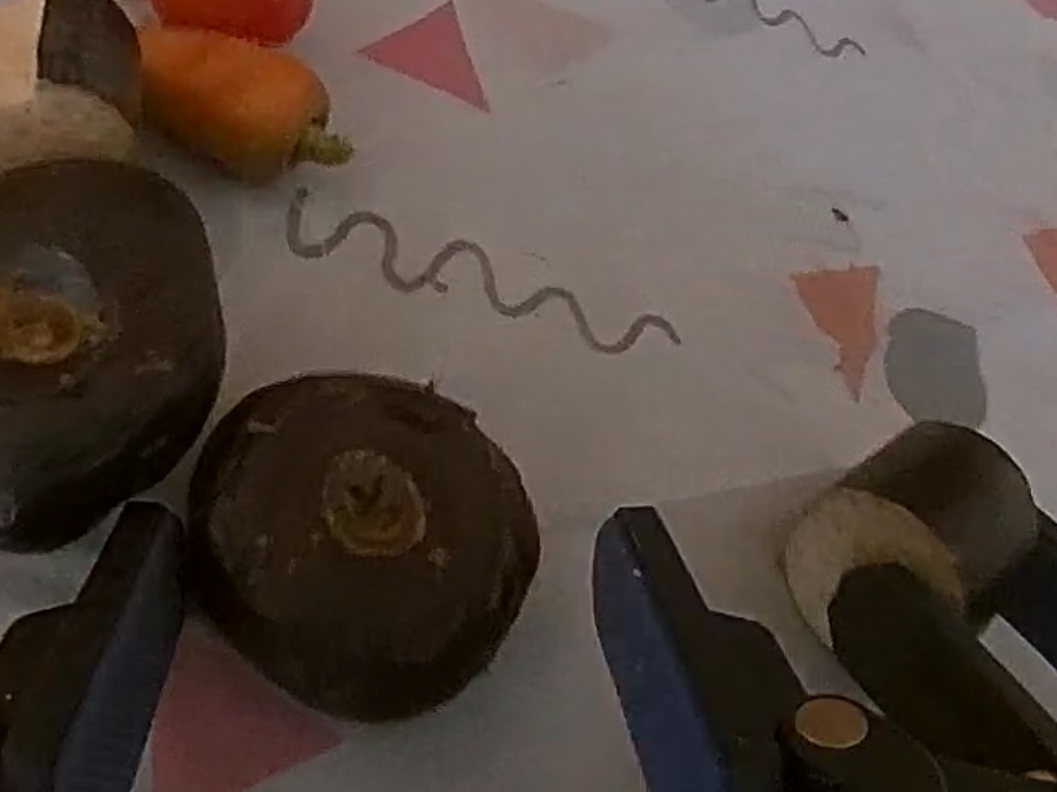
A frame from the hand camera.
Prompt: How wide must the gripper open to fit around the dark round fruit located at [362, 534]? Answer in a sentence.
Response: Side to side, the width of the dark round fruit located at [362, 534] is about 4.4 centimeters.

